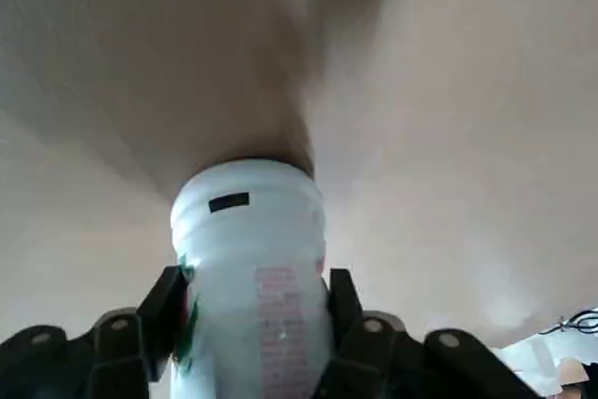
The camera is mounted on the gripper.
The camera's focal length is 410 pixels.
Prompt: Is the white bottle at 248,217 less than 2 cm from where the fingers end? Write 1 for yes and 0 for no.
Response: 0

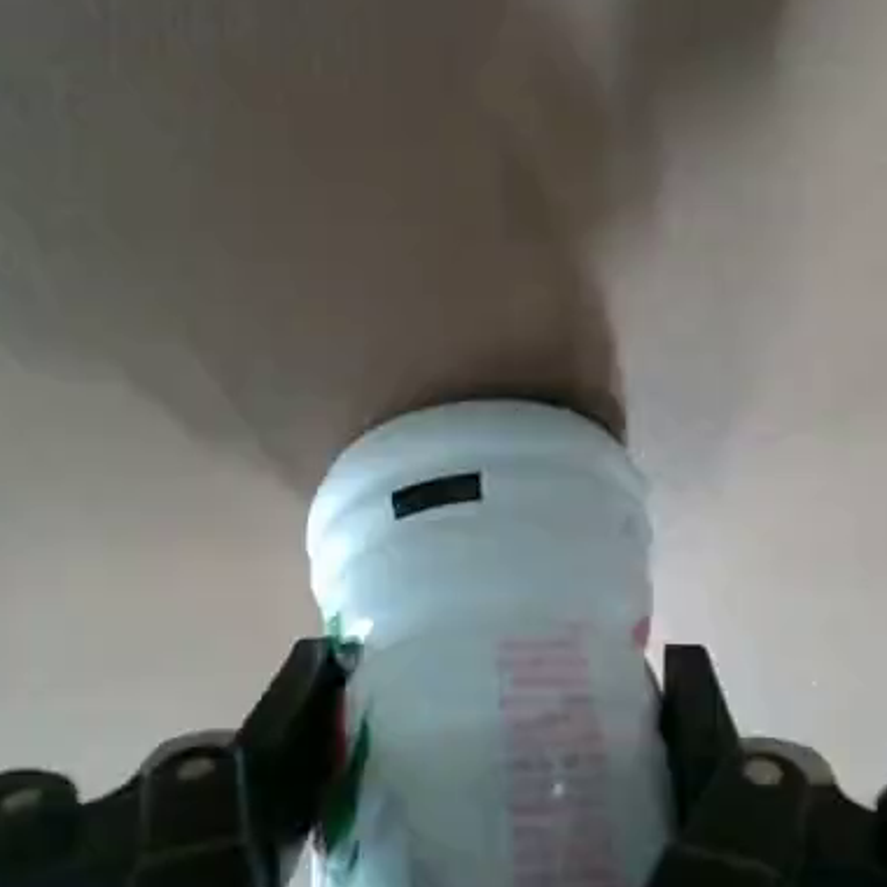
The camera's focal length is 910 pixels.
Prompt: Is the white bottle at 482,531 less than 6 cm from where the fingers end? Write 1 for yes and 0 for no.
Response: 1

